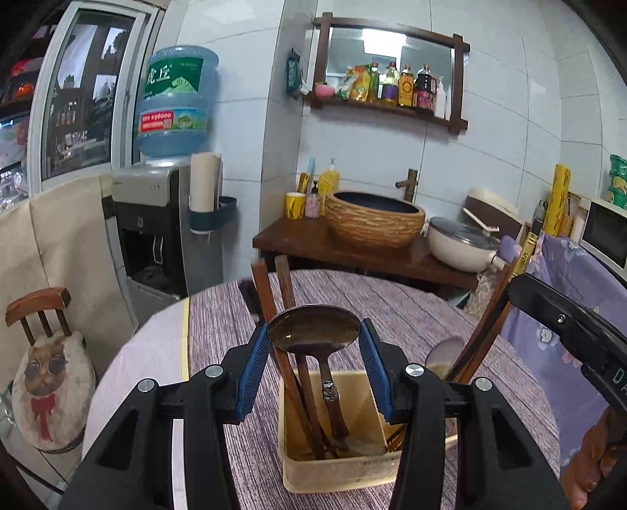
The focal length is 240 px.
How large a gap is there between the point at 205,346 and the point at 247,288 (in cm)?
28.5

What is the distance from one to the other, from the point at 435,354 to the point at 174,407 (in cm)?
17.2

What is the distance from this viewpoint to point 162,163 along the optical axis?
23.04 inches

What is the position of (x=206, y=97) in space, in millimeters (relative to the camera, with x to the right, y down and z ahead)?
(-348, -537, 584)

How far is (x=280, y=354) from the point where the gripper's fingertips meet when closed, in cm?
2.5

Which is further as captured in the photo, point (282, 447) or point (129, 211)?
point (129, 211)

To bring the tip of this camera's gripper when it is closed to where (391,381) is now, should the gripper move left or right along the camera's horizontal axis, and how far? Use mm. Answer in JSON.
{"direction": "right", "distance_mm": 27}

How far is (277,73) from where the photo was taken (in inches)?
25.25

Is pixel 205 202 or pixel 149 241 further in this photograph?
pixel 149 241

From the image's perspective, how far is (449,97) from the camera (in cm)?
78.0

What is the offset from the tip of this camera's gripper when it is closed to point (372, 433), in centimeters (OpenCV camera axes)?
(4.4, 9.4, 1.6)

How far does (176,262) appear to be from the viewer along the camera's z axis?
663 millimetres

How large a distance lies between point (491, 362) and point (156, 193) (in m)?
0.902

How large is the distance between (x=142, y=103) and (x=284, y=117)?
543mm

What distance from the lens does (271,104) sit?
26.98 inches

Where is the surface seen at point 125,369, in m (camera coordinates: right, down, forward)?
(-0.288, 0.162, 0.256)

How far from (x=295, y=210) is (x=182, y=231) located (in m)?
0.511

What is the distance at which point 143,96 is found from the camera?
18.49 inches

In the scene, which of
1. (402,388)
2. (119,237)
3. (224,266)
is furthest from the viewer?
(224,266)

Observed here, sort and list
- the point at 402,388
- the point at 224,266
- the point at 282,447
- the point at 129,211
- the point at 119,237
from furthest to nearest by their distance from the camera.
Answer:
the point at 224,266 → the point at 119,237 → the point at 129,211 → the point at 282,447 → the point at 402,388

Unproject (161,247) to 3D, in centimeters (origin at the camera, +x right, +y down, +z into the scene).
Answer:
(-48.4, -5.2, 65.0)

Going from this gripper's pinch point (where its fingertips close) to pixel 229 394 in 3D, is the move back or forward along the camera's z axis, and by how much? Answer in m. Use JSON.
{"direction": "back", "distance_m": 0.060}

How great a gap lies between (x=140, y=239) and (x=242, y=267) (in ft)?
1.381

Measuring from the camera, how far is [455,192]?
3.241 feet

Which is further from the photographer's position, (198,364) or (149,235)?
(149,235)

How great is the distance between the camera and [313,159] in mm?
1053

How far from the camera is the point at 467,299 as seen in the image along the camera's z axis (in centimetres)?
72.2
